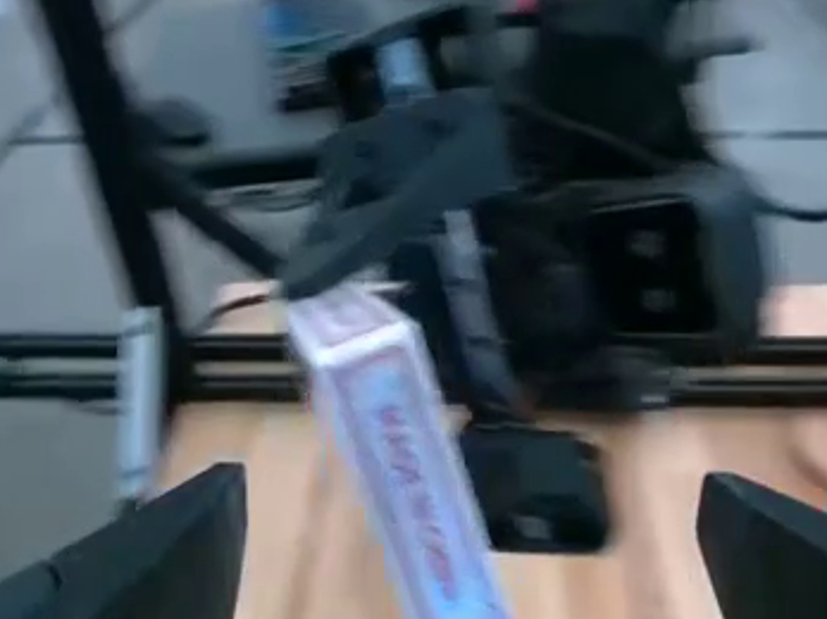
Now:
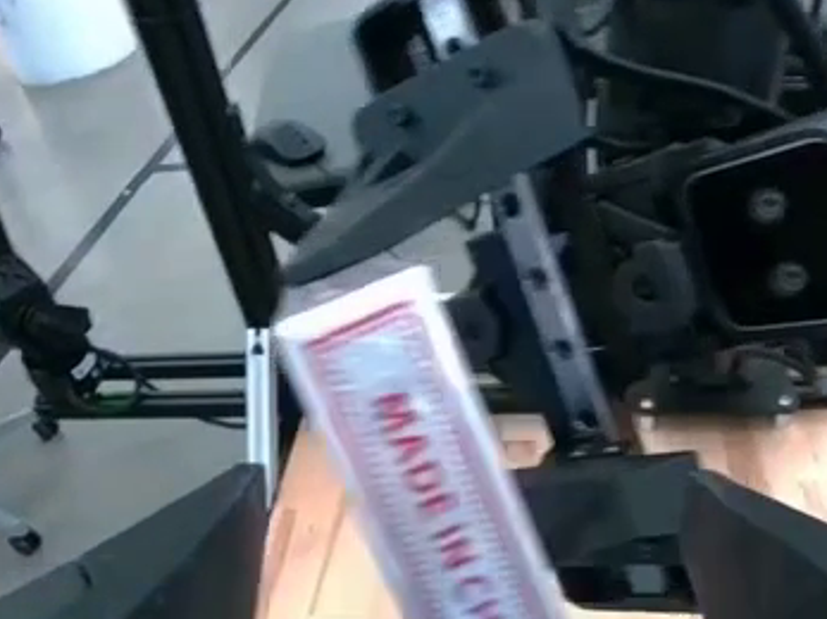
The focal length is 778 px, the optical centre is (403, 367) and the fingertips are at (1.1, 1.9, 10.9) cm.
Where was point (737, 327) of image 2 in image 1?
[614, 332]
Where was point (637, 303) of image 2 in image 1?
[540, 311]
